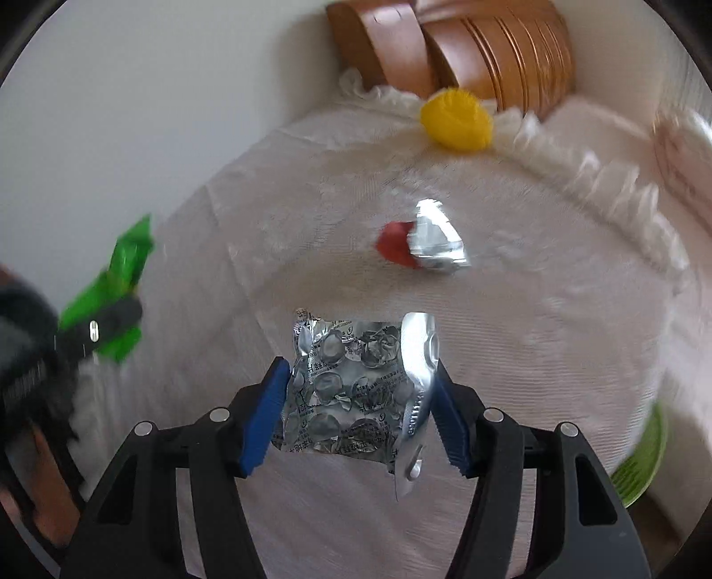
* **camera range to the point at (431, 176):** 0.226 meters.
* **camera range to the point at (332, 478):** 0.134 meters.
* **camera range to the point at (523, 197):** 0.192 meters.
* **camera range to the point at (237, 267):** 0.229 meters.
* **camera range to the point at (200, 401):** 0.177 meters.
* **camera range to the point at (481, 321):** 0.157 meters.
